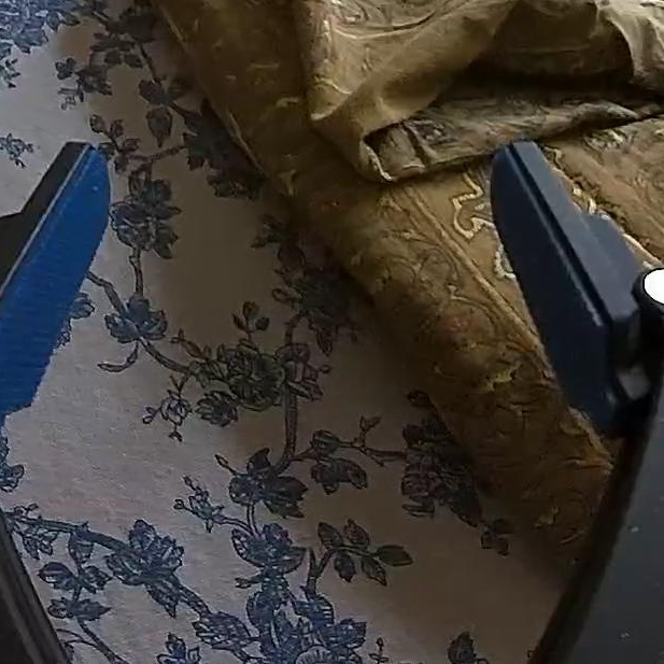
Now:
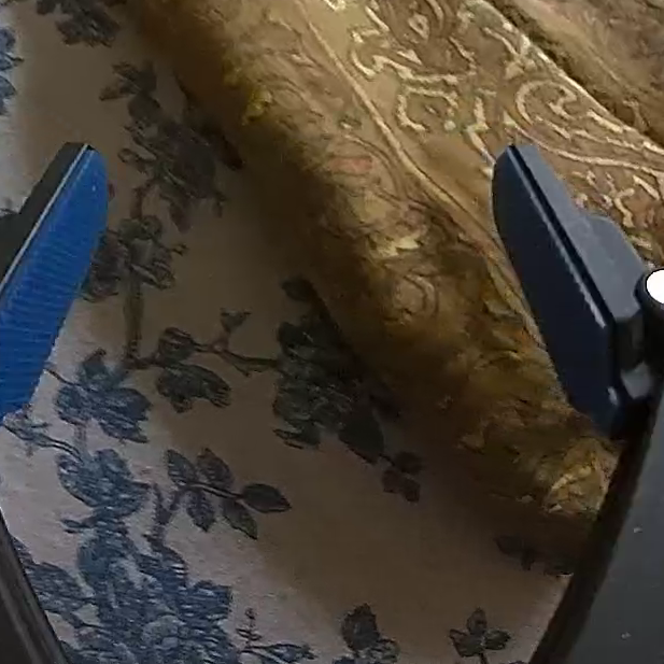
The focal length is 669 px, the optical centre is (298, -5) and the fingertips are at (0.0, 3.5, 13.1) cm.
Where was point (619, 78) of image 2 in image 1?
out of view
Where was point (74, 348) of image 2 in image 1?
[243, 447]
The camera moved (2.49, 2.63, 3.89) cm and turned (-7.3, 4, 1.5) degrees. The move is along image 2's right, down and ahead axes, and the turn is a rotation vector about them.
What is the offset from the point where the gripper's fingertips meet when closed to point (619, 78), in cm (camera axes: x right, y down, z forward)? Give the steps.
Same point in image 1: out of view, so can't triangulate
Depth by eye ≈ 15.9 cm
Right of the camera ≈ 8.4 cm
Down from the camera ≈ 2.1 cm
From the fingertips = (right, down, depth) − fingertips = (8.4, 2.1, 15.9) − (0.0, 3.5, 13.1) = (8.4, -1.4, 2.8) cm
Between the fingers? no
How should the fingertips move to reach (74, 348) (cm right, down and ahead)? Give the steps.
Same point in image 1: (243, 447)
Lens distortion: too large to triangulate
Depth by eye ≈ 12.0 cm
Right of the camera ≈ -4.7 cm
Down from the camera ≈ 7.4 cm
From the fingertips = (right, down, depth) − fingertips = (-4.7, 7.4, 12.0) − (0.0, 3.5, 13.1) = (-4.7, 3.9, -1.1) cm
Between the fingers? no
